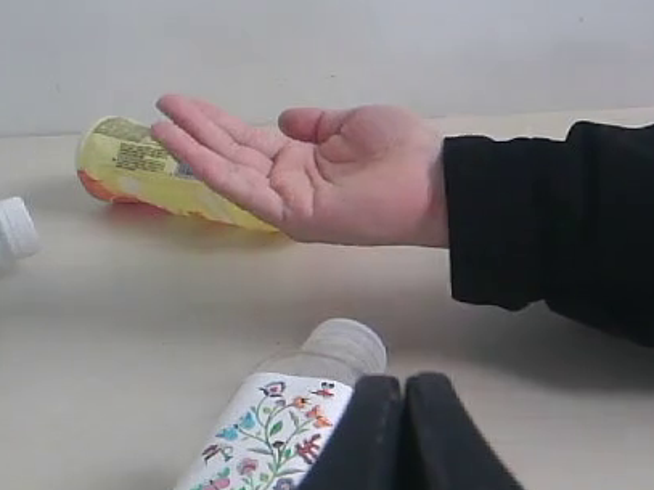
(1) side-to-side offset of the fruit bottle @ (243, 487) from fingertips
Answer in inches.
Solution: 2.0 inches left.
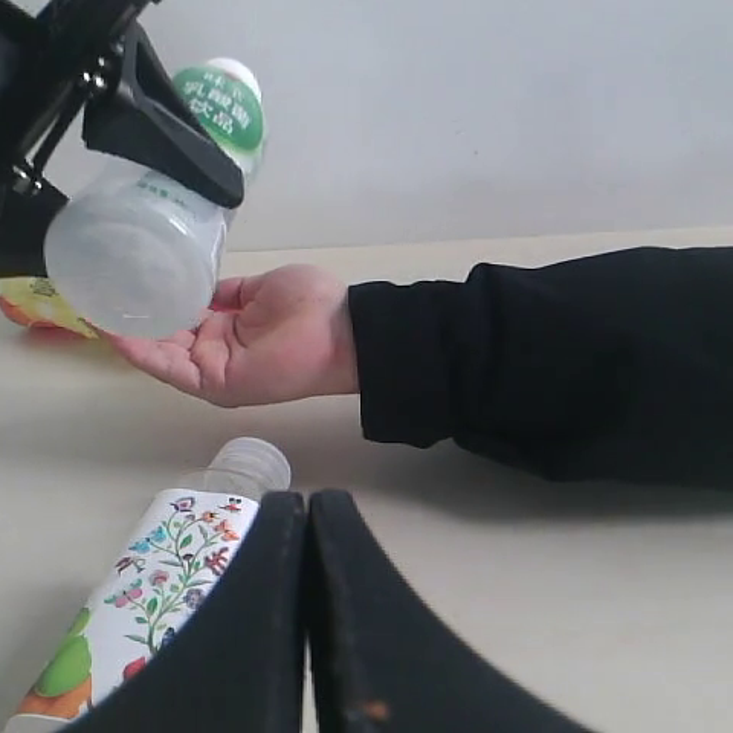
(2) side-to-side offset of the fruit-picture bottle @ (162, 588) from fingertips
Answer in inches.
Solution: 2.0 inches left.
